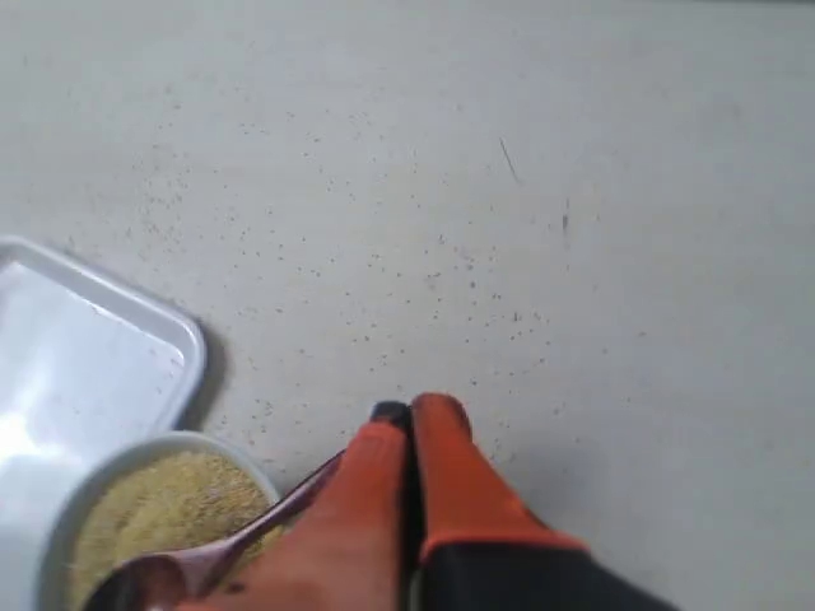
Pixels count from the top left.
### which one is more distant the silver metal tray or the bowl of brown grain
The silver metal tray

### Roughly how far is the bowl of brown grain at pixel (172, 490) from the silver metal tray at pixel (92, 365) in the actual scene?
Approximately 121 mm

